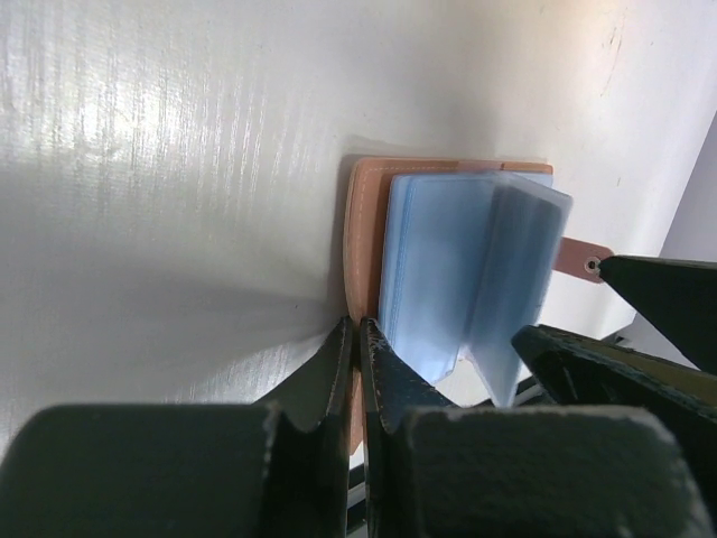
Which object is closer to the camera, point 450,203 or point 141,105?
point 141,105

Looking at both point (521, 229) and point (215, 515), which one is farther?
point (521, 229)

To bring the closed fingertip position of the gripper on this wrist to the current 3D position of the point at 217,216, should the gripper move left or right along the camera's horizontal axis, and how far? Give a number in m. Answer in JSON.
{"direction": "left", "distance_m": 0.034}

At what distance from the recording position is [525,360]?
0.533 feet

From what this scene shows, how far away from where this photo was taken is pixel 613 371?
5.30 inches

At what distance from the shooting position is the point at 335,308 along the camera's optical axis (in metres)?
0.152

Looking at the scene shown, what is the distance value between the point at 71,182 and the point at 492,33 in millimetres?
153

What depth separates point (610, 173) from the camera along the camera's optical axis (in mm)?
335

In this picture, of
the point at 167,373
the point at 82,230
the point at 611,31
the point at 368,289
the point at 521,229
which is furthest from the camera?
the point at 611,31

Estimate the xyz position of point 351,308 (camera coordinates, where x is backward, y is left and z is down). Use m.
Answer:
(-0.150, 0.004, 0.011)

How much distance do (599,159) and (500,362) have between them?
0.199 meters

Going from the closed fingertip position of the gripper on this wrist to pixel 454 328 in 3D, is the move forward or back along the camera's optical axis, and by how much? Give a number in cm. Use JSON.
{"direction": "forward", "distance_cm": 5.0}

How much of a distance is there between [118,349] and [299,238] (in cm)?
5.5

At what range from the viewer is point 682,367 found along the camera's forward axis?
0.419 feet

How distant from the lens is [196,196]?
0.336 feet

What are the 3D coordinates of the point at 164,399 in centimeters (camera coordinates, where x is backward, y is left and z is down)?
(-11.4, 5.2, 3.2)

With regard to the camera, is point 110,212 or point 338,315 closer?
point 110,212

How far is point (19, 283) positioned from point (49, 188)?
0.062ft

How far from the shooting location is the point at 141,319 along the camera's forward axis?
0.336 ft

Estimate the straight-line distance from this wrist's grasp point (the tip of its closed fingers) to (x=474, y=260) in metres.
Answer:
0.069

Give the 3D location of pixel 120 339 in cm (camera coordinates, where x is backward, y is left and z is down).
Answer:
(-10.0, 5.6, 1.4)

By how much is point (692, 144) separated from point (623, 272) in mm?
501

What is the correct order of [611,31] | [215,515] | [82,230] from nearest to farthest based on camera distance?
[215,515], [82,230], [611,31]

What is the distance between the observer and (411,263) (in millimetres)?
158

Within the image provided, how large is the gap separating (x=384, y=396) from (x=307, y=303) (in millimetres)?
65

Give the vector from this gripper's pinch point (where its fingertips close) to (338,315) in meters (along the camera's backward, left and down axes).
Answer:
(-0.005, 0.007, -0.003)

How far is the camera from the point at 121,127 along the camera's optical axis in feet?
0.283
